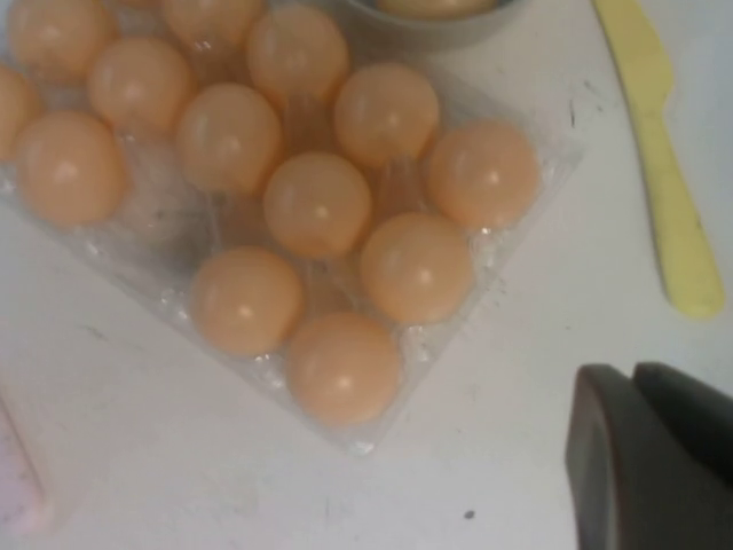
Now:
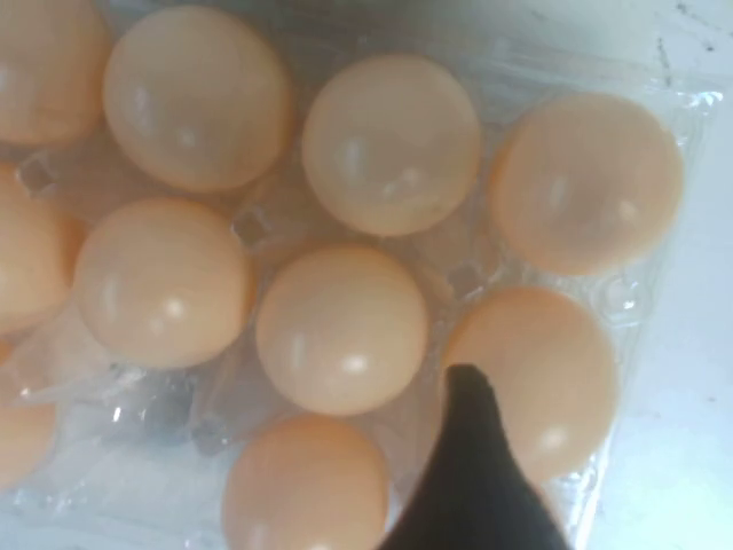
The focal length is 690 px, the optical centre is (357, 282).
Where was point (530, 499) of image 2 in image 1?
on the gripper
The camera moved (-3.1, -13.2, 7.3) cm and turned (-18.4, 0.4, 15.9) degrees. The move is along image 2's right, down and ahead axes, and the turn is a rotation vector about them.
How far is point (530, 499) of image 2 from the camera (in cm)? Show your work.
Same point in image 1: it moves with the camera, so can't triangulate
Depth by eye ~ 7.4 cm
